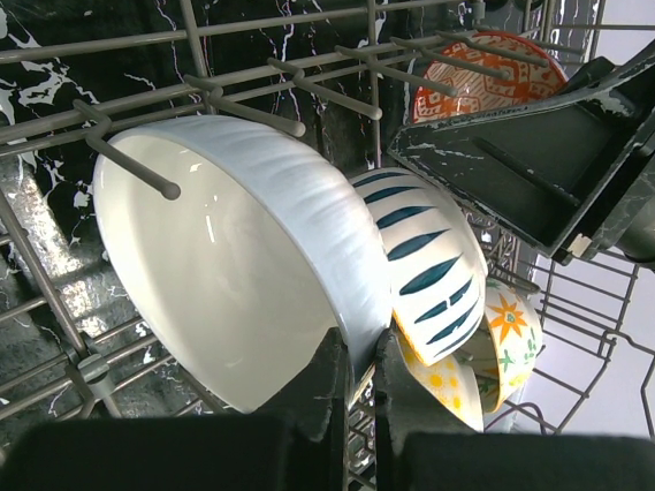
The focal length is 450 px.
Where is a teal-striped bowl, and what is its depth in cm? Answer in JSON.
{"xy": [432, 265], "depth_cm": 19.6}
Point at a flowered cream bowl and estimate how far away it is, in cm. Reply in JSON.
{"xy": [512, 329], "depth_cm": 32.9}
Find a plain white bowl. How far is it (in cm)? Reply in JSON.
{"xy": [242, 294], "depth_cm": 19.1}
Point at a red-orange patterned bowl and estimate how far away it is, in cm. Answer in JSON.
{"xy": [489, 81], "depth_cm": 30.8}
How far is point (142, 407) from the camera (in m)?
0.276
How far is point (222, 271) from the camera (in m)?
0.188
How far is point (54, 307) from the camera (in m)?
0.211
